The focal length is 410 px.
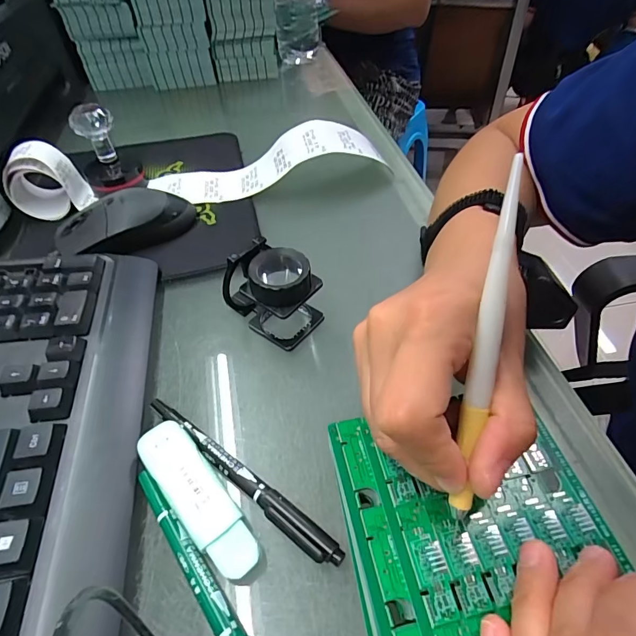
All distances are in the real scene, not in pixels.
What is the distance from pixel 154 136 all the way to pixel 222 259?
0.41 m

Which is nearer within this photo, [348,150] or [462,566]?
[462,566]

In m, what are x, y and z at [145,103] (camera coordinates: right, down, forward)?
(-0.254, -0.316, 0.630)

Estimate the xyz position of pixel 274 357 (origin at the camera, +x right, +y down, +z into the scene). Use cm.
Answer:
(-2.9, 2.7, 27.5)

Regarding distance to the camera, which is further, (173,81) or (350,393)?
(173,81)

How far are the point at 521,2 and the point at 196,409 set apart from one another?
166.3cm

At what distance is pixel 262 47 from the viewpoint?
593 mm

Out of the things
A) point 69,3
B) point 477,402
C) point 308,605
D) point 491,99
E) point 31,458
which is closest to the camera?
point 477,402

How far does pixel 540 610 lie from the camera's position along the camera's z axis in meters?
0.13

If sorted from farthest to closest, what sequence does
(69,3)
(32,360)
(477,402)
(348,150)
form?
(69,3), (348,150), (32,360), (477,402)

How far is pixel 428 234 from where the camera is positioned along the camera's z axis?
0.892ft

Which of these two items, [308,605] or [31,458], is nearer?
[308,605]

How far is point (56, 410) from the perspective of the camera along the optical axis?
22.4cm

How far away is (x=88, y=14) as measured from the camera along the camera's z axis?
56.9 centimetres

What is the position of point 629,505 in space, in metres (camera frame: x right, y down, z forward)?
(0.162, 0.098, 0.203)

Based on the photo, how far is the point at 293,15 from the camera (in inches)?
24.38

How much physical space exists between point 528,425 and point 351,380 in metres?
0.12

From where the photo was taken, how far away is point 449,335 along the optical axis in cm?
14.5

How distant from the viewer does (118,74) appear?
617 millimetres

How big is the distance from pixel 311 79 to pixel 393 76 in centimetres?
51.2

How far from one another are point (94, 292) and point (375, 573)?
0.829 feet

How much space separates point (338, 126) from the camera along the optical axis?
41.2 cm

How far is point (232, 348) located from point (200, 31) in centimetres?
51.3
